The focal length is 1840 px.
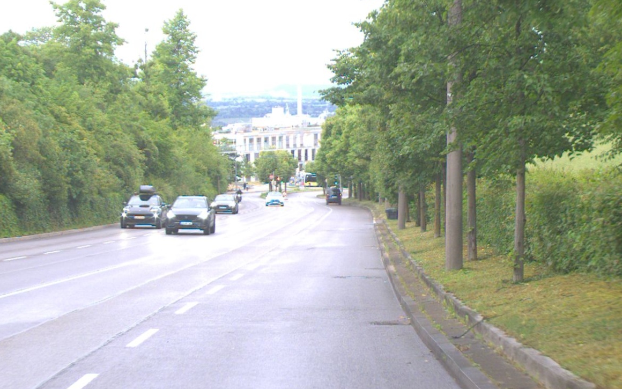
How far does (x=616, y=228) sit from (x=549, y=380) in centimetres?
778

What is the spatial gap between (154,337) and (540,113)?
688 cm

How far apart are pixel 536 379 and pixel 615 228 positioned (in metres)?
7.34

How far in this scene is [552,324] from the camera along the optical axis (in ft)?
57.0

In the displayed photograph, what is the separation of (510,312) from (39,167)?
165 feet

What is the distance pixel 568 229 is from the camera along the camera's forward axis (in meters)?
26.3

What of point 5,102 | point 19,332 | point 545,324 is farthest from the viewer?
point 5,102

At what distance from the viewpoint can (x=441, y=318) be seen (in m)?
22.9

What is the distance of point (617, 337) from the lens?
15.6 m

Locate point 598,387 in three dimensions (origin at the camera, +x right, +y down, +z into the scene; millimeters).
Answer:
(1958, 1304, 12579)

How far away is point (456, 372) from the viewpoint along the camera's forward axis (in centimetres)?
1701

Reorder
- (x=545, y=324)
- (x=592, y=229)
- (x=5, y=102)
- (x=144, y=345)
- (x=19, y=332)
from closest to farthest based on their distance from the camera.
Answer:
1. (x=545, y=324)
2. (x=144, y=345)
3. (x=19, y=332)
4. (x=592, y=229)
5. (x=5, y=102)

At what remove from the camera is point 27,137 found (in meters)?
69.4

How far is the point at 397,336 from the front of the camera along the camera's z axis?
2168 cm

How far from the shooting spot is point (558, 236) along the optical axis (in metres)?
27.9

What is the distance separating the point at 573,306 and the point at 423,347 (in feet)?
5.79

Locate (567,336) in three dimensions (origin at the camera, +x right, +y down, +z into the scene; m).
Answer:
(2.25, 1.24, 16.19)

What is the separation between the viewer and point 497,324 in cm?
1919

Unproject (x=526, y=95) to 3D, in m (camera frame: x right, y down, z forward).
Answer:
(2.93, -1.33, 25.15)

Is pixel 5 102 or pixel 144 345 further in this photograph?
pixel 5 102

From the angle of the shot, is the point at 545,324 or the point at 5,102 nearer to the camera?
the point at 545,324

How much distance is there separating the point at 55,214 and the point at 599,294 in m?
54.9

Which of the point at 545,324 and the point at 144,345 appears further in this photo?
the point at 144,345
